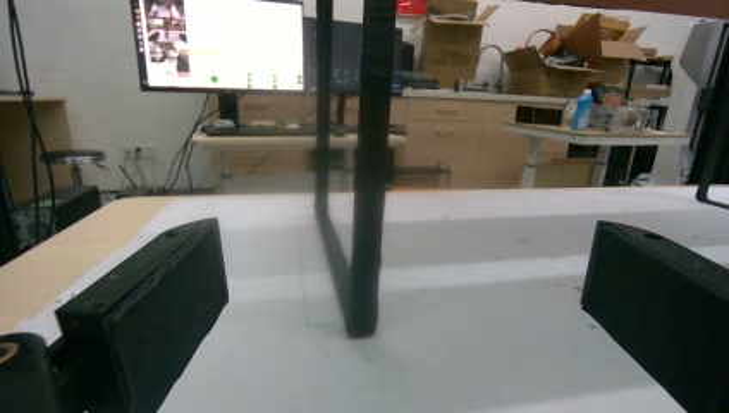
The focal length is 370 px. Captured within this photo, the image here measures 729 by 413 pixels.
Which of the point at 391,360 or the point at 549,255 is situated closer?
the point at 391,360

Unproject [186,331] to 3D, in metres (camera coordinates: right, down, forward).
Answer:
(-0.037, 0.026, 0.078)

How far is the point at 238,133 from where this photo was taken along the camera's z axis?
4.931ft

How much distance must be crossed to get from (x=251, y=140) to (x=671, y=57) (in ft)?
11.414

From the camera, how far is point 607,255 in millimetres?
88

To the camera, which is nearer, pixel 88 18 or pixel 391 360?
pixel 391 360

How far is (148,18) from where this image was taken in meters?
1.453

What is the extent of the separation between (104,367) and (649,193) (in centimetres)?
87.6

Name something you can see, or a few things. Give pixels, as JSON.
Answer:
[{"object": "black shelf leg", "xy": [365, 214]}]

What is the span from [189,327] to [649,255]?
97 mm

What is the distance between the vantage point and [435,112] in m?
2.714

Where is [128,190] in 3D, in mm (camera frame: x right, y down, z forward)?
(-1788, -129, 2804)

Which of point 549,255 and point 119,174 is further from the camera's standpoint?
point 119,174

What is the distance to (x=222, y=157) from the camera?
181.2 centimetres

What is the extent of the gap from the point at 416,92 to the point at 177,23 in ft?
5.329

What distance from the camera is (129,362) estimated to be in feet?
0.200

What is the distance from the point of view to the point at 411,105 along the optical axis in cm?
268.6

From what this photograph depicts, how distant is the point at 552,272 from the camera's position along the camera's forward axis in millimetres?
383
